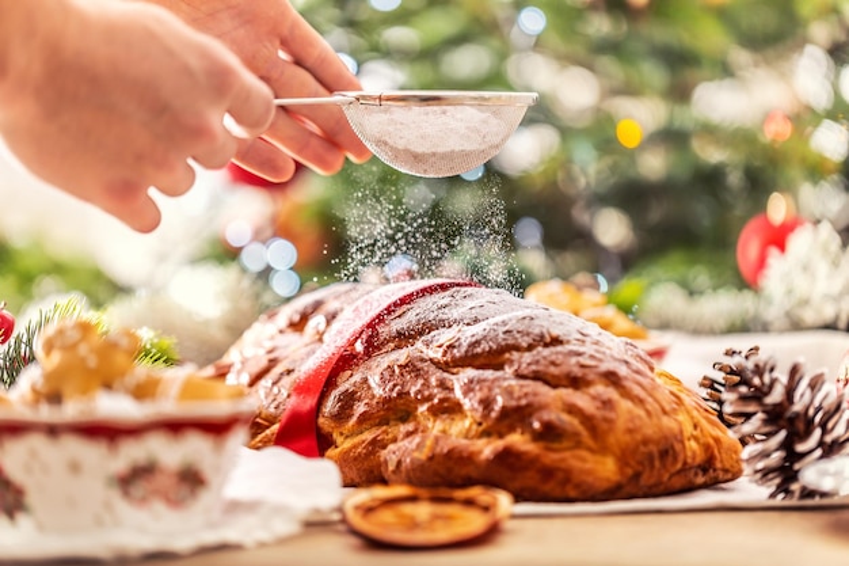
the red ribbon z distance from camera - 0.798 meters
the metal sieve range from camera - 0.812 meters
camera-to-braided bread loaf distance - 0.720 meters
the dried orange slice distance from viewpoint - 0.639 meters
